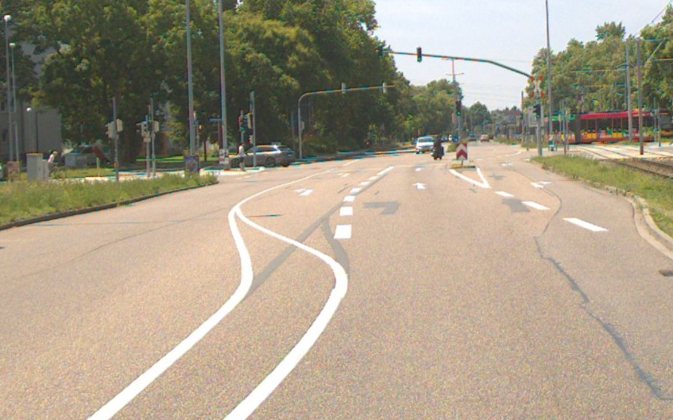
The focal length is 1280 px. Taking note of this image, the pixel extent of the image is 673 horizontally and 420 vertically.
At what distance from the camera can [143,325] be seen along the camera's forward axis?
1127 cm

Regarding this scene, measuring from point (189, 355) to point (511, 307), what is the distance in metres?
3.42

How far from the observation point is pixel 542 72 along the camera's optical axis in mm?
74840

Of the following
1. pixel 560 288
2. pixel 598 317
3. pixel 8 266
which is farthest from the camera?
pixel 8 266

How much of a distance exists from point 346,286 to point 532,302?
2.37 meters

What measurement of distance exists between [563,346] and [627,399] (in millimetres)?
2012

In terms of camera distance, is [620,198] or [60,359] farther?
[620,198]

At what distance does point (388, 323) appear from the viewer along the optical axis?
10.9m

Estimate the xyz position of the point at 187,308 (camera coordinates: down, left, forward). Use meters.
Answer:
(0.88, 1.39, 12.32)

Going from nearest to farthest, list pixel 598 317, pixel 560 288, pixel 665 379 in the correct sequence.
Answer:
pixel 665 379 < pixel 598 317 < pixel 560 288

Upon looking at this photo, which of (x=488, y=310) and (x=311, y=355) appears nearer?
(x=311, y=355)

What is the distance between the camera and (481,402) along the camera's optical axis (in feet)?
24.7

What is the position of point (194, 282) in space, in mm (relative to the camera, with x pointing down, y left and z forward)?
(779, 1599, 14836)

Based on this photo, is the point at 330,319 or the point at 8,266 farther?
the point at 8,266

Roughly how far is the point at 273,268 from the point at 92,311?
11.7 ft

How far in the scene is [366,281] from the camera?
14.1 metres

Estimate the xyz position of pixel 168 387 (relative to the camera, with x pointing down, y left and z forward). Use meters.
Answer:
(1.05, 1.04, 8.18)

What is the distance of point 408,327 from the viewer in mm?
10613

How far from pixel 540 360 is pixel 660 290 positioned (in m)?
4.07

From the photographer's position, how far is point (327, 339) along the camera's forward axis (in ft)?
32.9

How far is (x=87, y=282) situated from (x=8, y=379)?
22.3 ft

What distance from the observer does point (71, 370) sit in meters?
9.06

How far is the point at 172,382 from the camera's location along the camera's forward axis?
8.47 metres
